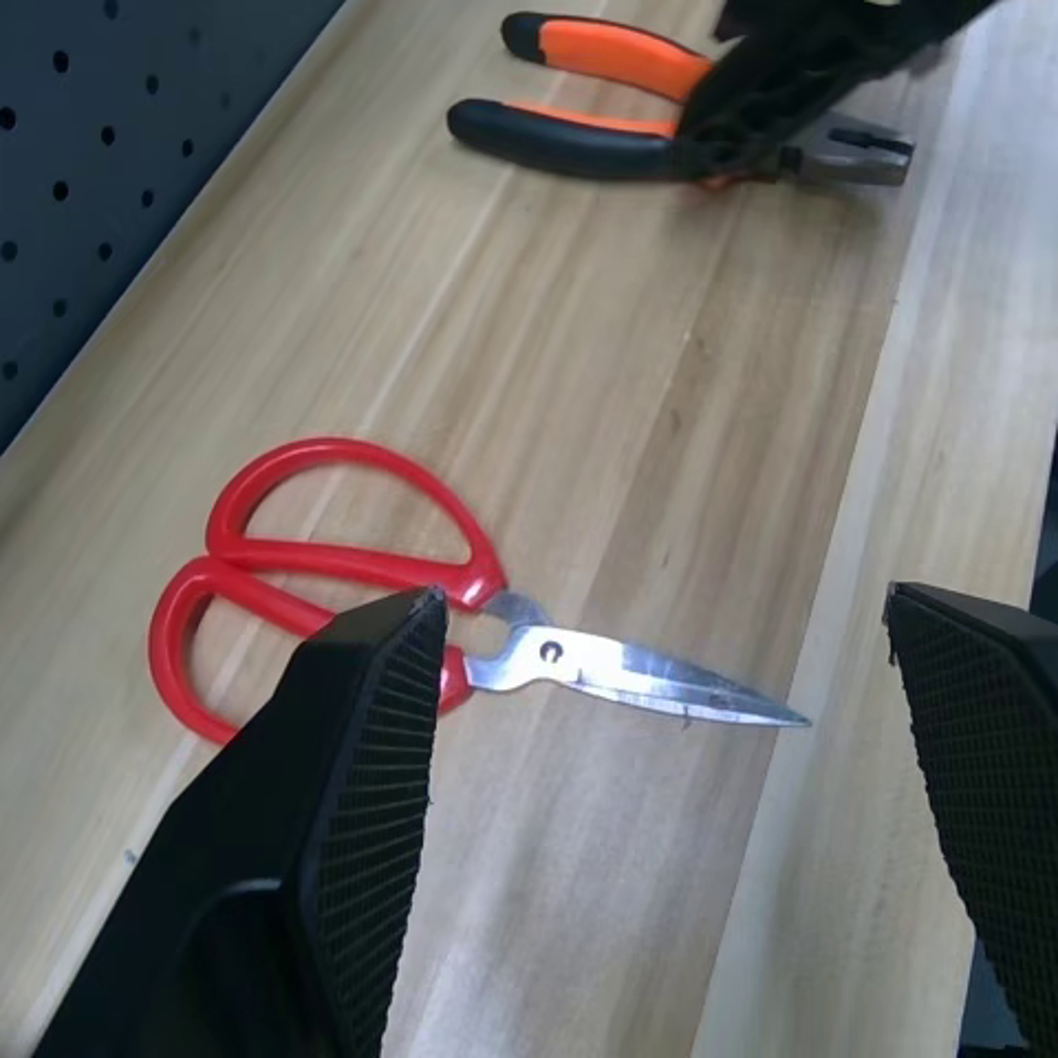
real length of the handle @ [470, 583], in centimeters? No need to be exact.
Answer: Roughly 8 cm.
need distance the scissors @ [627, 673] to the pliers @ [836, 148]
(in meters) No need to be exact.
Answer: Roughly 0.18 m.
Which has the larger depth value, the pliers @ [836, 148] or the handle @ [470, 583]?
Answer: The pliers.
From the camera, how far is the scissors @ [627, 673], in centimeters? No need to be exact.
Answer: Roughly 22 cm.
